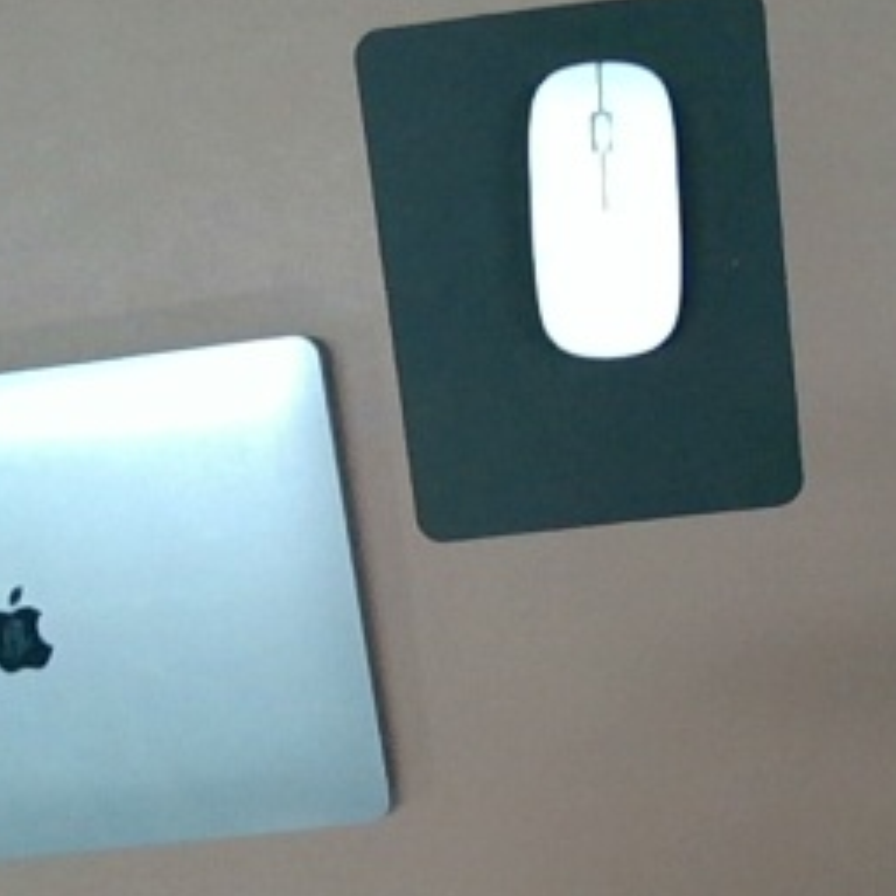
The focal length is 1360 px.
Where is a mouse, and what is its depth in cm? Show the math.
Position in the image: (607, 141)
Edges: (598, 61), (612, 358)
Size in pixels = sqrt((612 - 598)^2 + (358 - 61)^2) = 297 px
Real size ≈ 11.4 cm
Distance from the camera = focal length * real size / size in pixels = 1360 * 11.4 / 297 = 52.2 cm
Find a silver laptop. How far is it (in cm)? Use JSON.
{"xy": [22, 614], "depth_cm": 58.9}
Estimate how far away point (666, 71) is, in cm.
54.0
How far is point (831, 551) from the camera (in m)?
0.581
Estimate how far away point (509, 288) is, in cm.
56.0
